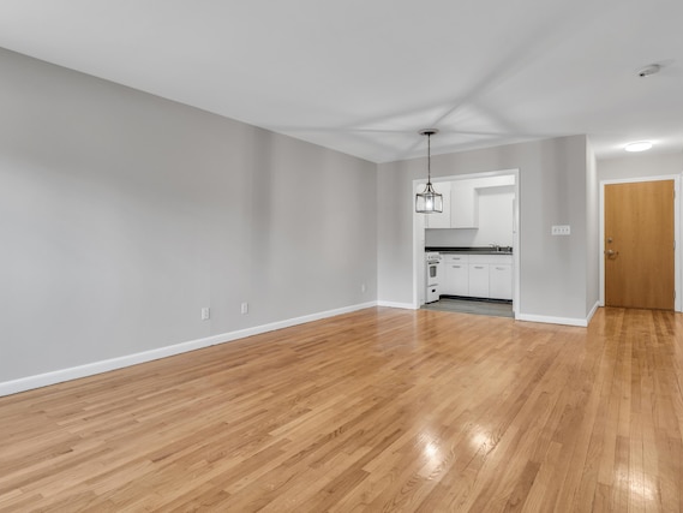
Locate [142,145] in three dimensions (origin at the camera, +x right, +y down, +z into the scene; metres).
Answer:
(-1.84, -1.02, 3.69)

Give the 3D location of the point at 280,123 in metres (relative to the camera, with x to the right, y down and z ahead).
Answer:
(-0.72, -1.58, 4.66)

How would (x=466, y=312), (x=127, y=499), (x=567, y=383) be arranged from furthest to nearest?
(x=466, y=312) → (x=567, y=383) → (x=127, y=499)

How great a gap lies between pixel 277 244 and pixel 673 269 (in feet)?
20.4

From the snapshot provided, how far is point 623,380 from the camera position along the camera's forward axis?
3.00 m

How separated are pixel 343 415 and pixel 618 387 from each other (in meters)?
2.09

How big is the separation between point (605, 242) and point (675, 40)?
4636mm

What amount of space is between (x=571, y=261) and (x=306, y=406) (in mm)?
4192

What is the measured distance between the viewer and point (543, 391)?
2.81 m

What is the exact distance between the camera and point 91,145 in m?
3.36

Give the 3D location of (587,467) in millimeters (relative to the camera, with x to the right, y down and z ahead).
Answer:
(1170, 1003, 1819)

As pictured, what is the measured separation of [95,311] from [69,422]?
1.13 m

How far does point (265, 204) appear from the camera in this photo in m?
4.89

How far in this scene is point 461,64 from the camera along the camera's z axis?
3.06 m

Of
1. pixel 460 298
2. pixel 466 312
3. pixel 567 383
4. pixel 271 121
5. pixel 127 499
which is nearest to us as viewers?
pixel 127 499

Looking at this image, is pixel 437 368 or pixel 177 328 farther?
pixel 177 328

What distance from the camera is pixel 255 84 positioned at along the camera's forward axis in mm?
3555

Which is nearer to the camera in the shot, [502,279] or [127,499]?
[127,499]

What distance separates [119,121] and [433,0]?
9.26ft

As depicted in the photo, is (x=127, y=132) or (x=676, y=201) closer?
(x=127, y=132)

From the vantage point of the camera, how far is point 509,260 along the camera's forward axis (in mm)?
6908

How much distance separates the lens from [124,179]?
3.56 meters

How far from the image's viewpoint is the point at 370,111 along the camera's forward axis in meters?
4.20
